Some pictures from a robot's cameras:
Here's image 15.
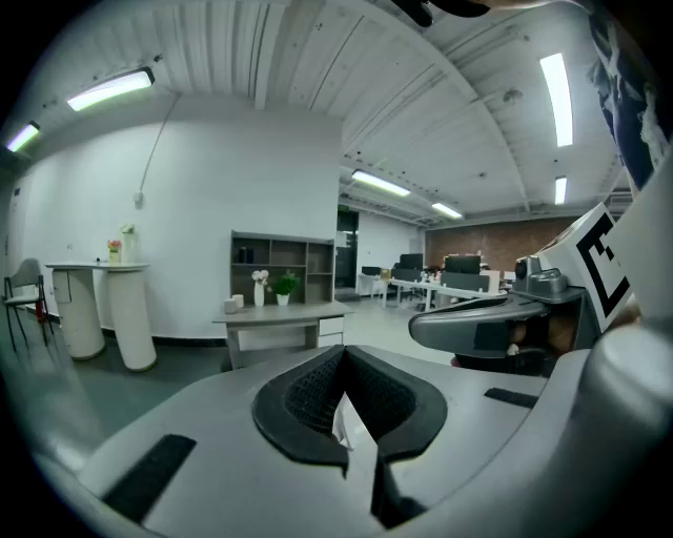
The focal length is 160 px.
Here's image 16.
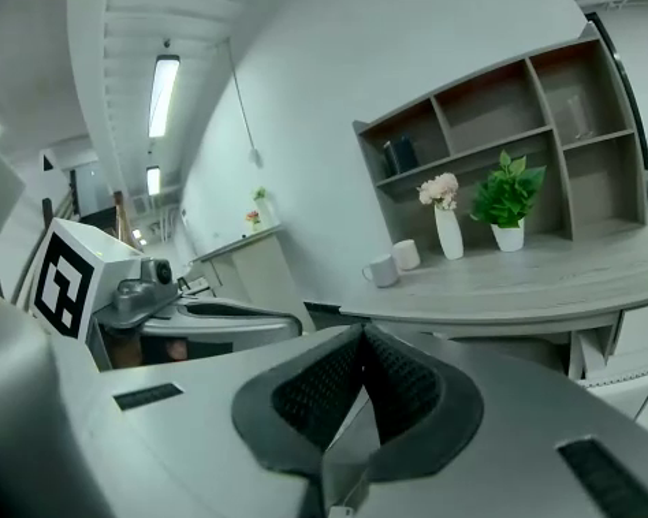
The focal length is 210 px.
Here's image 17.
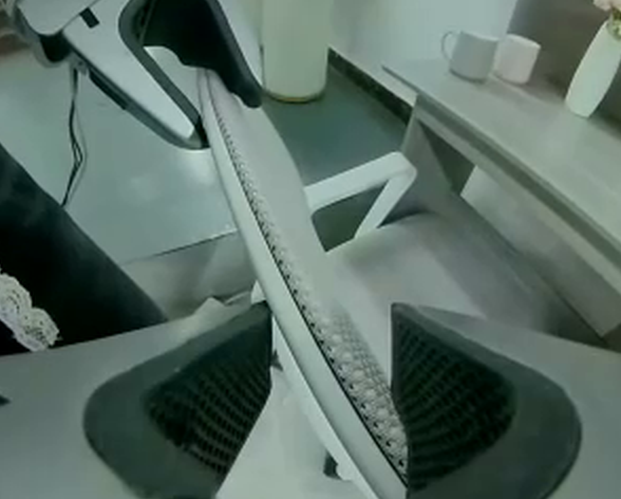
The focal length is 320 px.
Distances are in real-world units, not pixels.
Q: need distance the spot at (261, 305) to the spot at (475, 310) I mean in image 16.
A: They're about 1.12 metres apart.
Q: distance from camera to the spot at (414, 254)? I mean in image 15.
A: 3.17 metres, roughly.
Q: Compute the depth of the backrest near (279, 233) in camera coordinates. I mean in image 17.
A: Roughly 0.12 metres.
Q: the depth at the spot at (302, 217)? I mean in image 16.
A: 1.34 metres, roughly.
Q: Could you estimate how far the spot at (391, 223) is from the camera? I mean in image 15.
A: It's about 5.35 metres away.
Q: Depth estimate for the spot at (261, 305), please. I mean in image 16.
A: It's about 1.25 metres away.
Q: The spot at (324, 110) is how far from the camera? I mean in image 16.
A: Around 0.89 metres.
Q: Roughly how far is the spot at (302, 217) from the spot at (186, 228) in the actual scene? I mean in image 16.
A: About 4.44 metres.
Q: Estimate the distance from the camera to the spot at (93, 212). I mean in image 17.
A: 0.84 metres from the camera.
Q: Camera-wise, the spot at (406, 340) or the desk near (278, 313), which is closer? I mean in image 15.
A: Should be the desk near (278, 313).
